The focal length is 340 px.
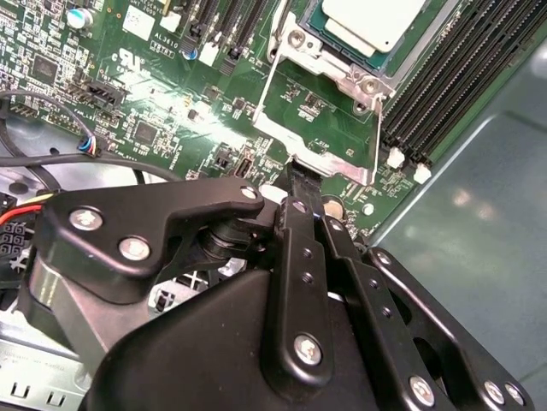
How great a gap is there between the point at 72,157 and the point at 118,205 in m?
0.14

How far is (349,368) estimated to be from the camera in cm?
7.2

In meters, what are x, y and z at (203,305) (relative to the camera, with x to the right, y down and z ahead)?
(-0.014, 0.021, 0.070)

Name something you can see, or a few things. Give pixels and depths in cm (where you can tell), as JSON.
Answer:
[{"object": "dull silver-grey square cpu", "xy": [370, 18], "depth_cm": 16.1}, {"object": "thin silver window-frame cpu cover", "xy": [317, 147]}]

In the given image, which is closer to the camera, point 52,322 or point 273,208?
point 52,322

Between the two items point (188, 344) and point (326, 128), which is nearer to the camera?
point (188, 344)

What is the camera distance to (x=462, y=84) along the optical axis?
0.18 m

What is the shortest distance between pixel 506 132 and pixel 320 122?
0.319 feet

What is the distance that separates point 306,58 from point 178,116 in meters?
0.08

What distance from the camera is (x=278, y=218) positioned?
0.12 metres

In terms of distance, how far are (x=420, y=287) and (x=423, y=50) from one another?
129 mm

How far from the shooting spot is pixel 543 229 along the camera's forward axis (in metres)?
0.14

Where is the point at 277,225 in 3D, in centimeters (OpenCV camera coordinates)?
(0.2, 0.7, 11.4)

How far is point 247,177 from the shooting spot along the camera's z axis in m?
0.21

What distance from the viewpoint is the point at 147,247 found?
0.07 metres

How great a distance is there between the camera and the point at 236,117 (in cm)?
19.3

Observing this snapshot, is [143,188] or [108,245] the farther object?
[143,188]

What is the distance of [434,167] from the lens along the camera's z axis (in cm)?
20.9
